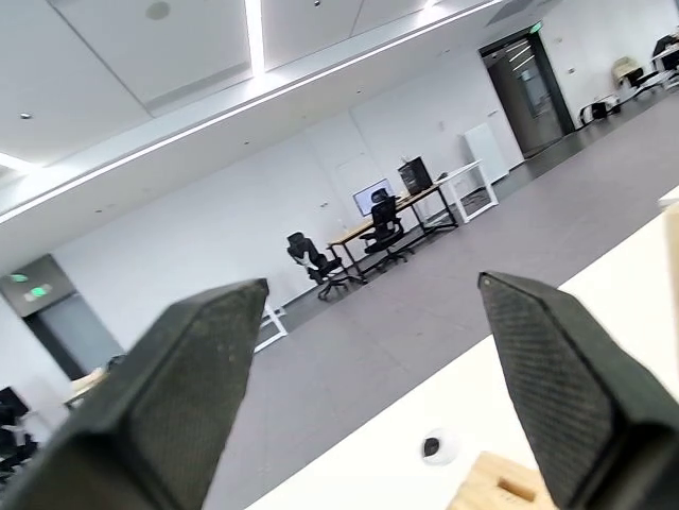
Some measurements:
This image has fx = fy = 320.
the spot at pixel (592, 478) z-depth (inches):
2.1
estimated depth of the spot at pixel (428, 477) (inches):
13.5
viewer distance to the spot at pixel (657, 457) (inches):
1.7
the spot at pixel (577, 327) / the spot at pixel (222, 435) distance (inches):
3.0
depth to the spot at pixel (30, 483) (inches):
1.6
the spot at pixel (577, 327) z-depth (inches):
2.4
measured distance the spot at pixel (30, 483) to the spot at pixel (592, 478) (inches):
3.3
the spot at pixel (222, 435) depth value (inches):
2.8
